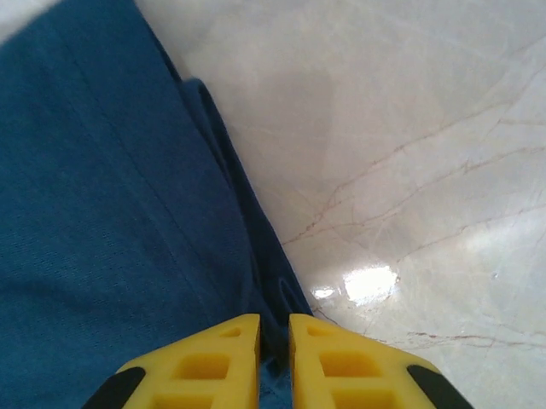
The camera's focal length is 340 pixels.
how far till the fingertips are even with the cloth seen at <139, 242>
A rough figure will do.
0.02 m
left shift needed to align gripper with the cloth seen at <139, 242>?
yes
